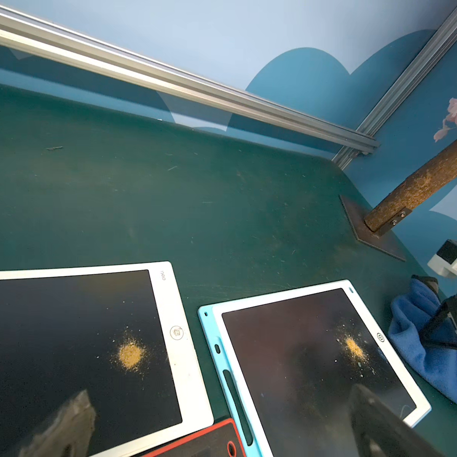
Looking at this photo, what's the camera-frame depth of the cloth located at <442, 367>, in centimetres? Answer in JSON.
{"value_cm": 35.7}
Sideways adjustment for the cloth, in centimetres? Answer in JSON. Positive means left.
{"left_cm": -31.5}
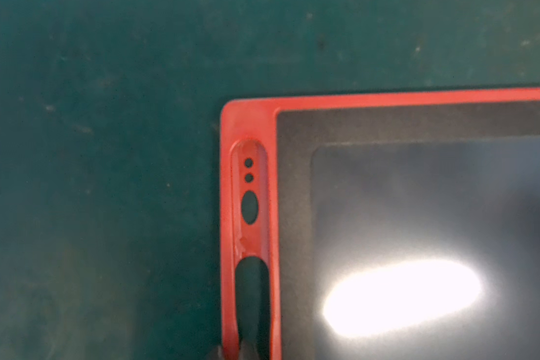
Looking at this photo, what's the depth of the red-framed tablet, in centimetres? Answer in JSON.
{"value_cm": 8.8}
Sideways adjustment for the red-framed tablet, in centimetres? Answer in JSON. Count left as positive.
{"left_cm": -1.1}
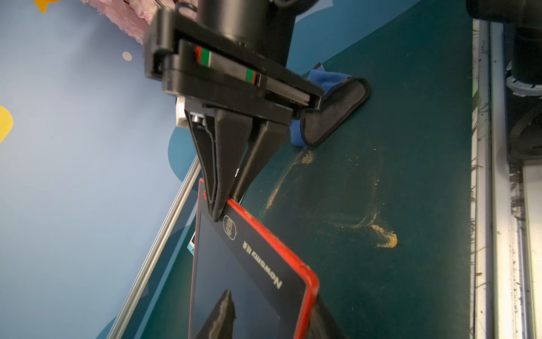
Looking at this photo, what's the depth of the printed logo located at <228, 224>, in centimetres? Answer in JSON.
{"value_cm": 12.9}
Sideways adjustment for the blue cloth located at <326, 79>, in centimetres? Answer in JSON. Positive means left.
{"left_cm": -11.5}
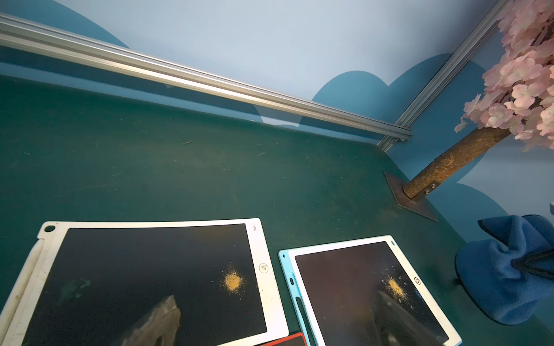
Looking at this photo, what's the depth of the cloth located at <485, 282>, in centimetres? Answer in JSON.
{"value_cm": 31.9}
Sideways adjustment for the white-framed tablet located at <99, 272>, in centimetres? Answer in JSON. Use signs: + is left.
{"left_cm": 17.8}
